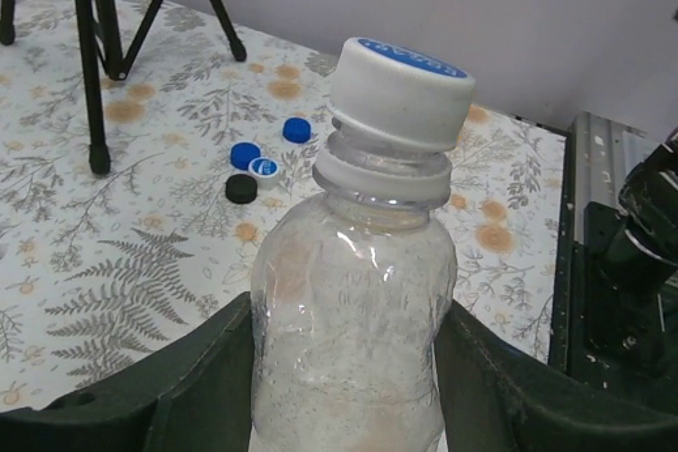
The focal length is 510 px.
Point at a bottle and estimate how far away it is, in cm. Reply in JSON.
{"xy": [354, 272], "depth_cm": 11.4}
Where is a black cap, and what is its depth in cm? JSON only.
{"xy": [241, 187], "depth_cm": 47.7}
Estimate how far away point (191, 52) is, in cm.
63.0
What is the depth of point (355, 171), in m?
0.107
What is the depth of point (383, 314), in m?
0.116
